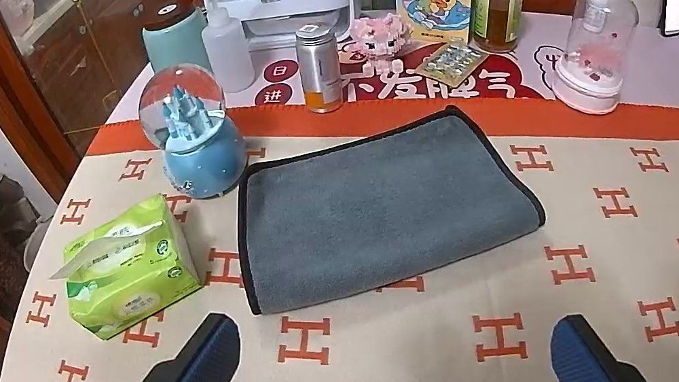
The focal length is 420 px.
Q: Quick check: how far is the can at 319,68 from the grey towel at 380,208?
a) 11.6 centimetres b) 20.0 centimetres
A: b
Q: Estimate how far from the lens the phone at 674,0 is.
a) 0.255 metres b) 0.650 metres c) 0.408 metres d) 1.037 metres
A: b
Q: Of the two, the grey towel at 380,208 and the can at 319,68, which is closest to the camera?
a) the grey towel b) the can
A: a
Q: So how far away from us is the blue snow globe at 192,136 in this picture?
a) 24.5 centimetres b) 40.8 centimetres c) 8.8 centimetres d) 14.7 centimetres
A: b
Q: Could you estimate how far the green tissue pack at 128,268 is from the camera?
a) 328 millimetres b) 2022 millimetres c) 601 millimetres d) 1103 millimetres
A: a
